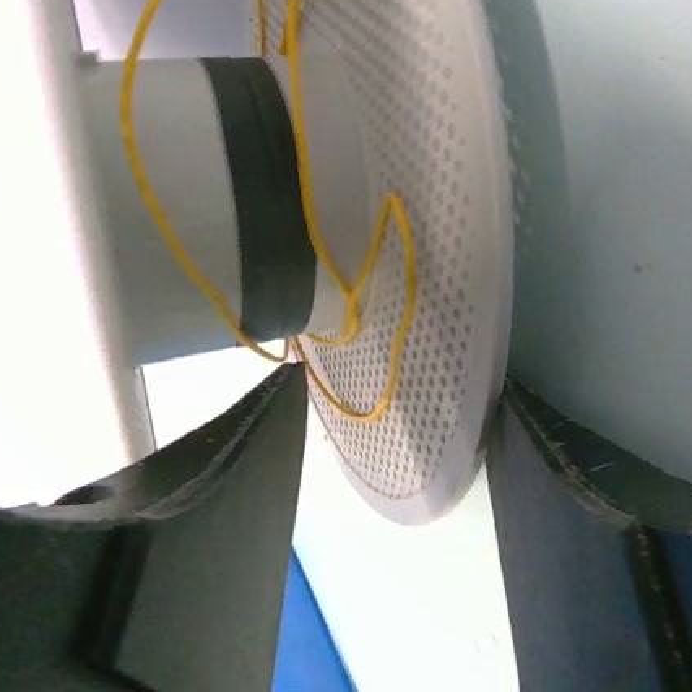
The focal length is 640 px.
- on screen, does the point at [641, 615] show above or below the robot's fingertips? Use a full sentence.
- In the image, the point at [641, 615] is below the robot's fingertips.
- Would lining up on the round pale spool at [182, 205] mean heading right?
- no
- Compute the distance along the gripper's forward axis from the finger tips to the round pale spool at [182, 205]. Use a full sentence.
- The forward offset of the round pale spool at [182, 205] from the gripper's fingertips along the approach axis is 0.7 inches.
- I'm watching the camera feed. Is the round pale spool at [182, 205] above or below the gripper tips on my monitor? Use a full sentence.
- In the camera image, the round pale spool at [182, 205] is above the gripper tips.
